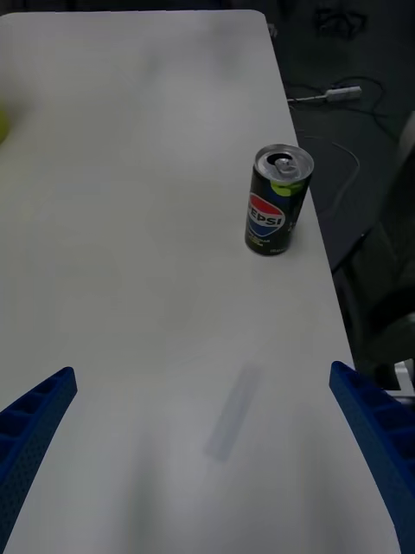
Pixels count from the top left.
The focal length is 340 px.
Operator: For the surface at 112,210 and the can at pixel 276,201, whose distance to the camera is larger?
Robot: The surface at 112,210.
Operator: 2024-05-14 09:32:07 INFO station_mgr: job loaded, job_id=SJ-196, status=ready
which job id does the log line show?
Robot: The job id in the log line is SJ-196.
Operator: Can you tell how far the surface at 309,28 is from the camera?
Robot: 269.0 cm.
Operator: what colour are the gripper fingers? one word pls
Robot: Blue
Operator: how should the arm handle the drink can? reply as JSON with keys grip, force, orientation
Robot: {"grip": "around the sides of the body", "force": "light, thin metal can dent", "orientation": "keep upright, it looks opened and may hold liquid"}
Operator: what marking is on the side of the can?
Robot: a round red, white and blue Pepsi logo
